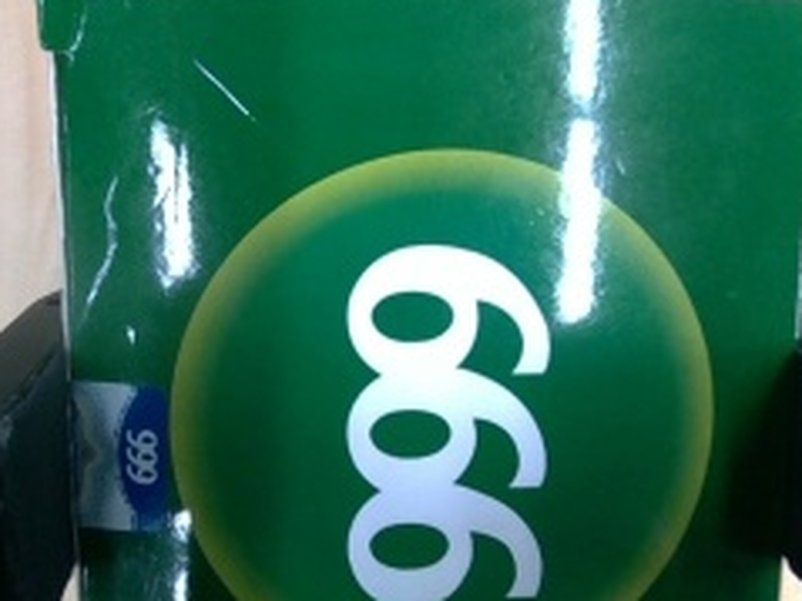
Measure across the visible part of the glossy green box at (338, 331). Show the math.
Actual size: about 7.7 cm
Edge pixels: (70, 330), (795, 334)
Size in the image = sqrt((795 - 70)^2 + (334 - 330)^2) = 725 px
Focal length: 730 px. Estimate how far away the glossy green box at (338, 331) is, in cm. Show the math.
Distance from the camera = focal length * actual size / size in the image = 730 * 7.7 / 725 = 7.8 cm
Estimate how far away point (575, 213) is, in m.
0.07
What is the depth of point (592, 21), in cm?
7.1
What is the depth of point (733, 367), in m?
0.08
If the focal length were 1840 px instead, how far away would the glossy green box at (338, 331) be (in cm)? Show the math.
Distance from the camera = focal length * actual size / size in the image = 1840 * 7.7 / 725 = 19.5 cm
